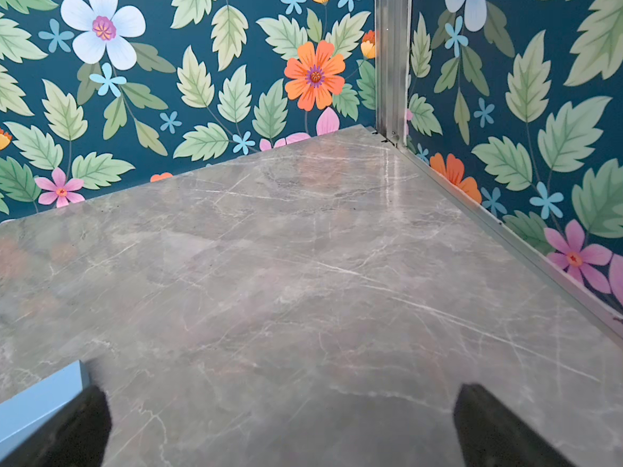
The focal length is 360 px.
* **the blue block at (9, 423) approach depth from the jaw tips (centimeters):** 7.9
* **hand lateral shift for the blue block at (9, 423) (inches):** left 6.4
